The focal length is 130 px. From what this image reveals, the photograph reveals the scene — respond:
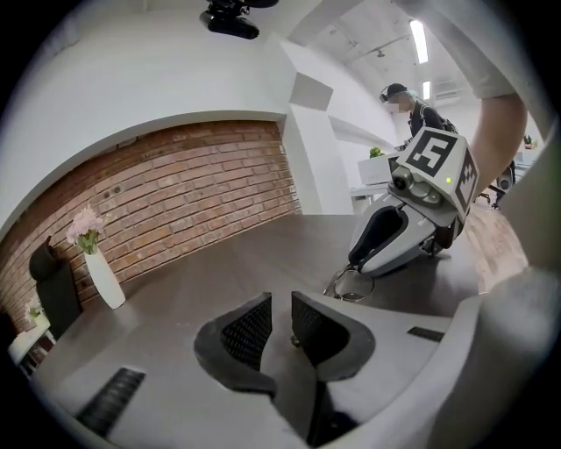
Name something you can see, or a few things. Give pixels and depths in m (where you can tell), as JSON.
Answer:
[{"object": "glasses", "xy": [351, 283]}, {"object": "brick wall", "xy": [194, 184], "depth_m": 0.622}, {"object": "black chair", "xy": [53, 288]}]

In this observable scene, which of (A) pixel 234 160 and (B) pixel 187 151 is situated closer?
(B) pixel 187 151

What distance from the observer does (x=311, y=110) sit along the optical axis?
820 millimetres

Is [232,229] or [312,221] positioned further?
[232,229]

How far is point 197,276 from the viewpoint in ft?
1.056

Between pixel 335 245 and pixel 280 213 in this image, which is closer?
pixel 335 245

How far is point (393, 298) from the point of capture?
0.117m

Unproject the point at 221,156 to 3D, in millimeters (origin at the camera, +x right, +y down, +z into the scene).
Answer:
(-356, -402, 692)

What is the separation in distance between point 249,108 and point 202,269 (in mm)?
876

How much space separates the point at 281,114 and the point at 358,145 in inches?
55.79

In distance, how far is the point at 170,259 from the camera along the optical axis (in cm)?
55.9

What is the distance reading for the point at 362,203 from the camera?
4.559 feet

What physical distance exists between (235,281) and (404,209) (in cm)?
31.5

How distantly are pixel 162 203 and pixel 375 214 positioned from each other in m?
0.834

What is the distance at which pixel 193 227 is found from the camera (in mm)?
628

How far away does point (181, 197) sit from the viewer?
591 millimetres

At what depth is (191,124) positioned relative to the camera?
0.573 meters

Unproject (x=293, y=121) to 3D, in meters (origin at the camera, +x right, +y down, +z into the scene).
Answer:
(0.078, -0.699, 0.762)
